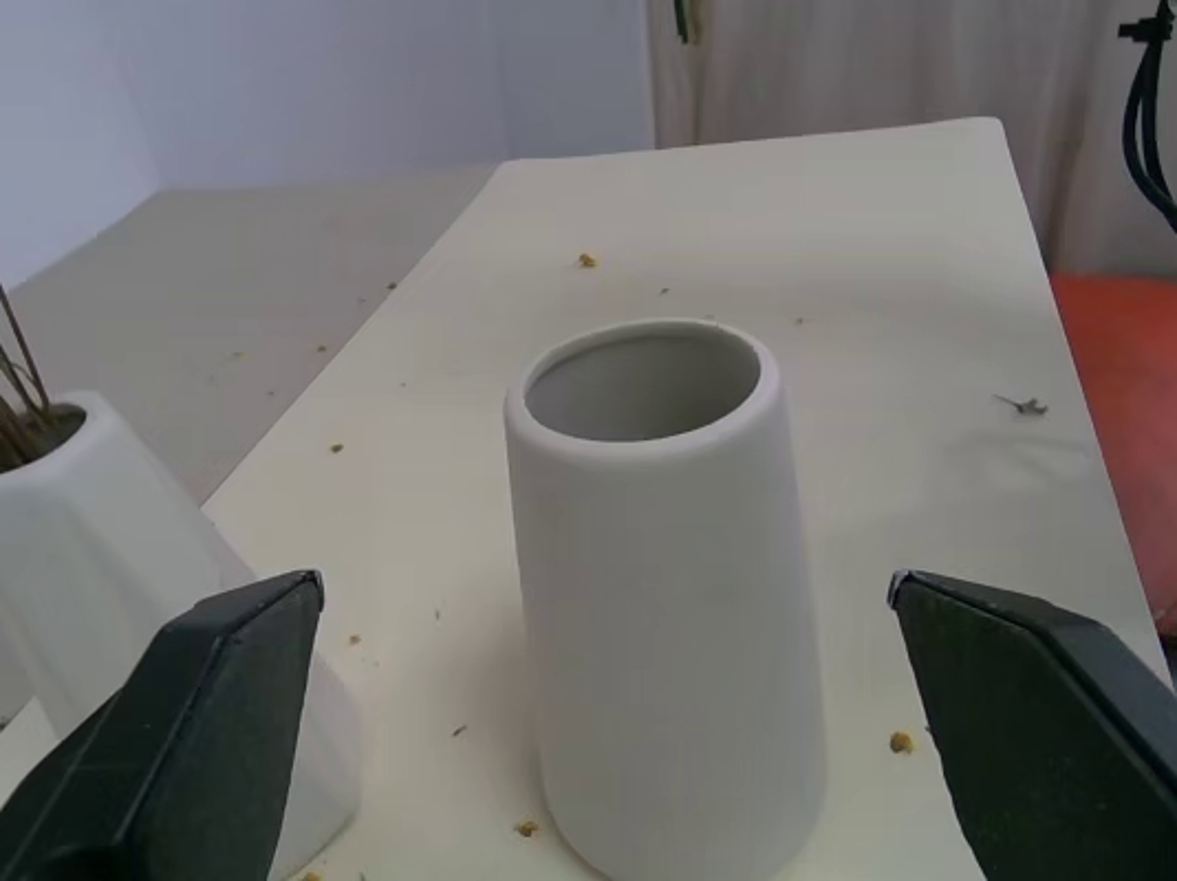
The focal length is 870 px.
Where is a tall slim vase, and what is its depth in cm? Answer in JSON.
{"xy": [655, 496], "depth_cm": 15.8}
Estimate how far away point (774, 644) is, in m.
0.19
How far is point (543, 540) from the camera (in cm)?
17.4
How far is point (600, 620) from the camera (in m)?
0.18
